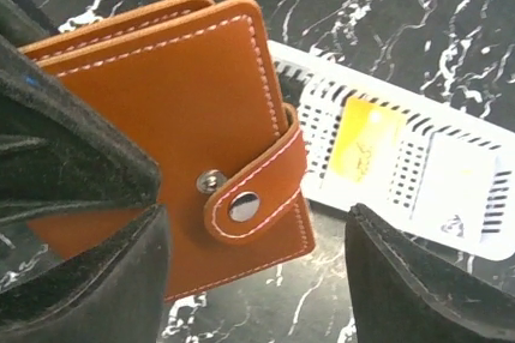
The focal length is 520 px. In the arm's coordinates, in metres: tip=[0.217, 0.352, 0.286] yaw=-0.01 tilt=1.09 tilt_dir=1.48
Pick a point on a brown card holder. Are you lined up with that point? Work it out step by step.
Brown card holder: at (167, 64)
Spot straight below the gripper: (256, 213)
Offset right in the picture: about -0.025 m
Offset up in the picture: about 0.032 m
Picture right, in the arm's axes = (cos(yaw), sin(yaw)) = (cos(-0.01), sin(-0.01)) = (1.000, -0.010)
Picture up, in the arm's axes = (-sin(yaw), cos(yaw)) = (0.010, 1.000)
Move = offset right * picture right + offset up * picture up = -0.025 * (1.000, -0.010) + 0.032 * (0.010, 1.000) = (-0.025, 0.032) m
New position = tip + move = (0.217, 0.352) + (-0.025, 0.032) = (0.192, 0.384) m
Distance to move = sqrt((-0.025)^2 + 0.032^2) = 0.041 m
Lined up (within 0.02 m)? 0.041 >= 0.02, so no
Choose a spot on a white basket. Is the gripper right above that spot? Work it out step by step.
White basket: at (439, 126)
Spot straight below the gripper: (256, 213)
Offset right in the picture: about 0.196 m
Offset up in the picture: about 0.097 m
Picture right, in the arm's axes = (cos(yaw), sin(yaw)) = (cos(-0.01), sin(-0.01)) = (1.000, -0.010)
Picture up, in the arm's axes = (-sin(yaw), cos(yaw)) = (0.010, 1.000)
Move = offset right * picture right + offset up * picture up = 0.196 * (1.000, -0.010) + 0.097 * (0.010, 1.000) = (0.197, 0.095) m
New position = tip + move = (0.217, 0.352) + (0.197, 0.095) = (0.414, 0.447) m
Distance to move = sqrt(0.197^2 + 0.095^2) = 0.219 m
Lined up (within 0.02 m)? 0.219 >= 0.02, so no
